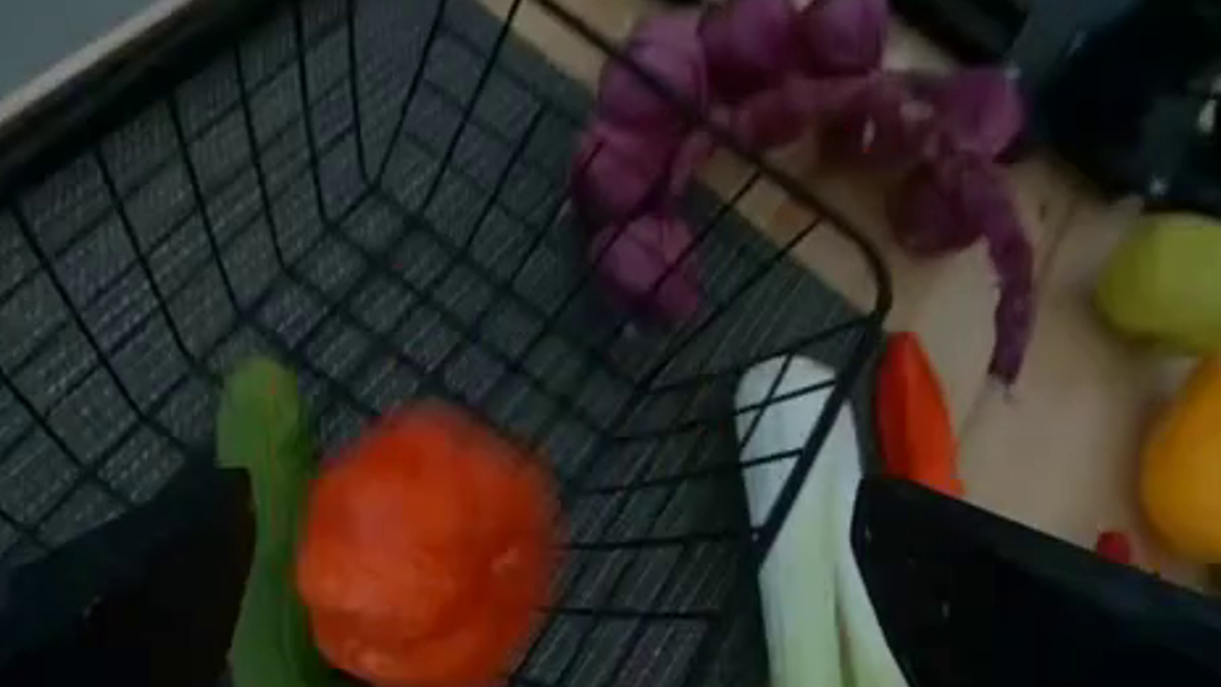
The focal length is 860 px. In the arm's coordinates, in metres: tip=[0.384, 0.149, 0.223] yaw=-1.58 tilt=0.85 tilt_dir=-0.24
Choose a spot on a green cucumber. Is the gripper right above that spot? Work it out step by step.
Green cucumber: at (272, 601)
Going straight down, the gripper lands at: (417, 658)
Gap right in the image ~ -0.036 m
Gap up in the image ~ 0.028 m
Image right, in the arm's axes = (cos(yaw), sin(yaw)) = (cos(-1.58), sin(-1.58)) = (-0.009, -1.000)
Image up, in the arm's axes = (-sin(yaw), cos(yaw)) = (1.000, -0.009)
Move = gap right * image right + gap up * image up = -0.036 * (-0.009, -1.000) + 0.028 * (1.000, -0.009) = (0.028, 0.036) m
New position = tip + move = (0.384, 0.149) + (0.028, 0.036) = (0.412, 0.185) m
Length of the move = sqrt(0.028**2 + 0.036**2) = 0.046 m
Lined up (within 0.02 m)? 0.046 >= 0.02, so no
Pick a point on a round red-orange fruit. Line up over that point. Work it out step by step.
Round red-orange fruit: at (430, 551)
Going straight down, the gripper lands at: (417, 658)
Gap right in the image ~ 0.000 m
Gap up in the image ~ 0.023 m
Image right, in the arm's axes = (cos(yaw), sin(yaw)) = (cos(-1.58), sin(-1.58)) = (-0.009, -1.000)
Image up, in the arm's axes = (-sin(yaw), cos(yaw)) = (1.000, -0.009)
Move = gap right * image right + gap up * image up = 0.000 * (-0.009, -1.000) + 0.023 * (1.000, -0.009) = (0.023, 0.000) m
New position = tip + move = (0.384, 0.149) + (0.023, 0.000) = (0.407, 0.149) m
Length of the move = sqrt(0.023**2 + 0.000**2) = 0.023 m
Lined up before moving (within 0.02 m)? 0.023 >= 0.02, so no
